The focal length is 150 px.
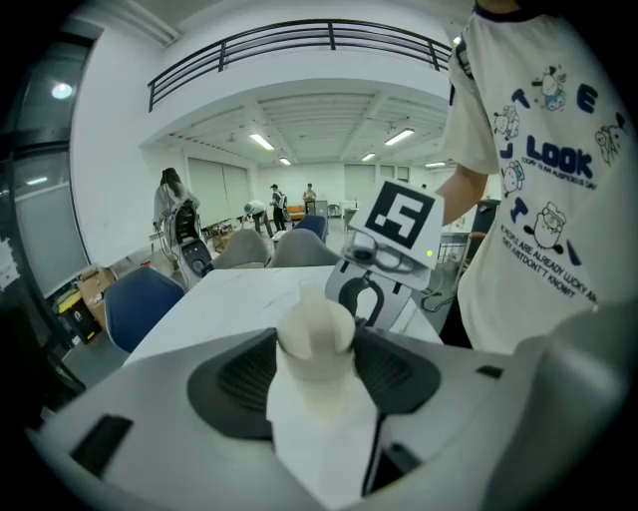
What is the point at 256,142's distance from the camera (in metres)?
3.42

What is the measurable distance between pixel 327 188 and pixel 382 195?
554.7cm

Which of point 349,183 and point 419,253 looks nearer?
point 419,253

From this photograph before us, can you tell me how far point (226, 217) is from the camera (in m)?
4.26

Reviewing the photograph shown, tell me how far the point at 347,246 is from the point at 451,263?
2956mm

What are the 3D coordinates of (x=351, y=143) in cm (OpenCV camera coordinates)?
(96.7, -314.5, 355.9)

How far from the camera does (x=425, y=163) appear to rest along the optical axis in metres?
4.32

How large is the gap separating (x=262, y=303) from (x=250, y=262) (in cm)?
82.3

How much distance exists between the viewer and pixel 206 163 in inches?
123.92

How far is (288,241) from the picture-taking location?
988 millimetres

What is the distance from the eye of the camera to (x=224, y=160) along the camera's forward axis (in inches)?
146.38

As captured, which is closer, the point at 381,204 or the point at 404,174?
the point at 381,204

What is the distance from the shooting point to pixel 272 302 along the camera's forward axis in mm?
380

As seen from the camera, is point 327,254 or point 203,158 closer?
point 327,254

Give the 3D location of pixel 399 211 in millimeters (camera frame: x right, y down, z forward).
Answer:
(78, -43, 129)

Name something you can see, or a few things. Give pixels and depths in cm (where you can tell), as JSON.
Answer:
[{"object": "container", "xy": [315, 338], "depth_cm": 7.5}, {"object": "white cloth", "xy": [324, 430]}]

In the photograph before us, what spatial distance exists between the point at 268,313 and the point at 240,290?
0.15 metres

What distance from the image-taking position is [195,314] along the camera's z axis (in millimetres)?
329
